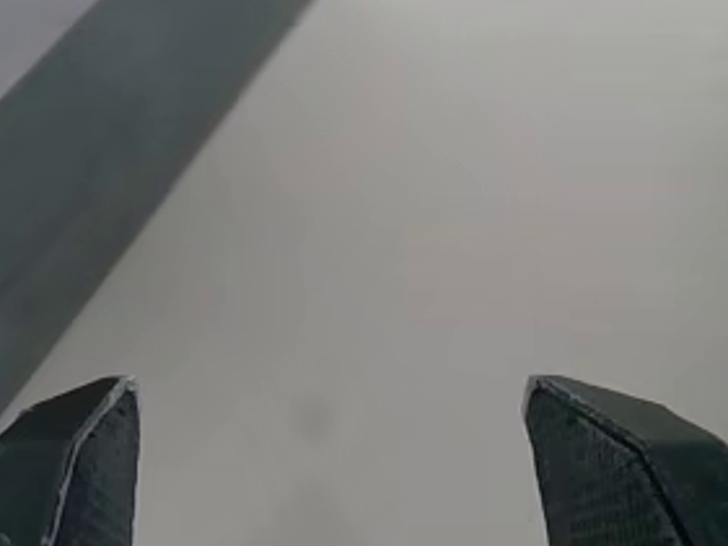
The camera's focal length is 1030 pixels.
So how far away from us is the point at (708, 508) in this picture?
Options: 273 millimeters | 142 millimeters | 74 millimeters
74 millimeters
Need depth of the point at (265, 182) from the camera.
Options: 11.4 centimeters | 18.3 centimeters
18.3 centimeters
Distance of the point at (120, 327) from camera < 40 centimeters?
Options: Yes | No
Yes
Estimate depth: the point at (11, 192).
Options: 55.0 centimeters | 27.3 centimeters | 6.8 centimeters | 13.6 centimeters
13.6 centimeters
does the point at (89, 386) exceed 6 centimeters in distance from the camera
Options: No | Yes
Yes
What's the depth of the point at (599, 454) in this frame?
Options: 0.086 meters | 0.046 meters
0.086 meters
